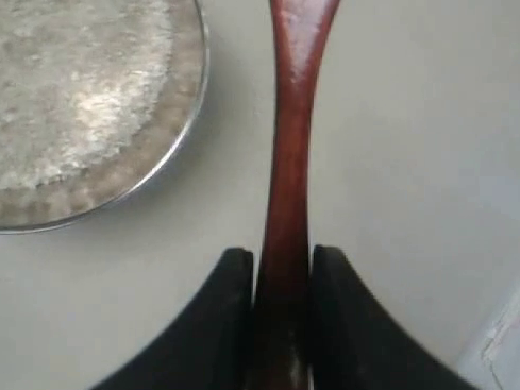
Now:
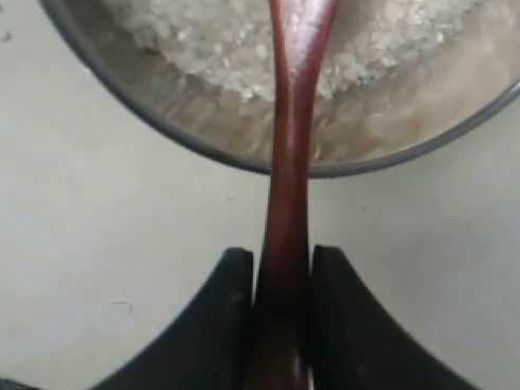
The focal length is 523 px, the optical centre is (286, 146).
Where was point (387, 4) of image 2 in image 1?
[65, 126]
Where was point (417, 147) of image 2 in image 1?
[90, 211]
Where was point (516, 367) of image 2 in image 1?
out of view
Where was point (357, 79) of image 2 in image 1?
[59, 175]
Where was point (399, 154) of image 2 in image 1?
[76, 217]
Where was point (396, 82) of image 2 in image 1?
[89, 174]
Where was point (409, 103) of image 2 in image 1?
[95, 186]
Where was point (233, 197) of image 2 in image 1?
[0, 281]
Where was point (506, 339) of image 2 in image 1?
hidden
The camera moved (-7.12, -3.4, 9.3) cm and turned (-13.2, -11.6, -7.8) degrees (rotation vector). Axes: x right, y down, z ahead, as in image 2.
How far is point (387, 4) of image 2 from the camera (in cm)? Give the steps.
In image 1: (65, 126)
Lens distortion: small
Without the rotation = (65, 126) rotated by (13.2, 11.6, 7.8) degrees = (188, -16)
Shift in x = 188 - 387 = -199 px
Pixels from centre = 188 - 286 = -98 px
Depth = (focal length × move right - pixels from centre × move ahead) / shift = (523 × (-7.12) - (-98) × 9.3) / (-199) = (-3723.76 - (-911.4)) / (-199) = -2812.36 / (-199) = 14.1 cm
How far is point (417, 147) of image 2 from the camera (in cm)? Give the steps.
In image 1: (90, 211)
Lens distortion: small
Without the rotation = (90, 211) rotated by (13.2, 11.6, 7.8) degrees = (205, 71)
Shift in x = 205 - 417 = -212 px
Pixels from centre = 205 - 286 = -81 px
Depth = (focal length × move right - pixels from centre × move ahead) / shift = (523 × (-7.12) - (-81) × 9.3) / (-212) = (-3723.76 - (-753.3)) / (-212) = -2970.46 / (-212) = 14.0 cm
